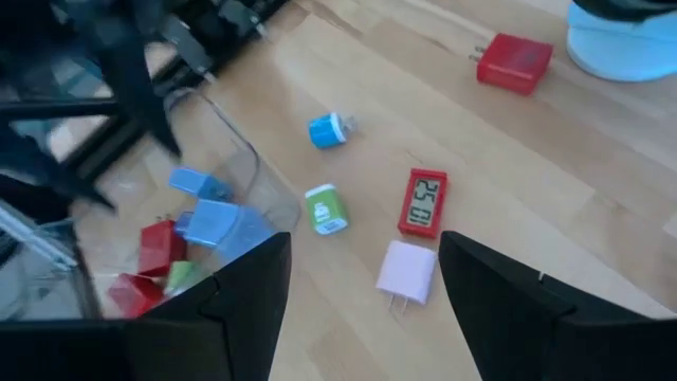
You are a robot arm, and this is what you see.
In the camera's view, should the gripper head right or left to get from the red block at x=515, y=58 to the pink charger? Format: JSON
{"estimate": "left"}
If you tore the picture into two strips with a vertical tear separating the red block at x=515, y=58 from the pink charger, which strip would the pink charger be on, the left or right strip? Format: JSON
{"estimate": "left"}
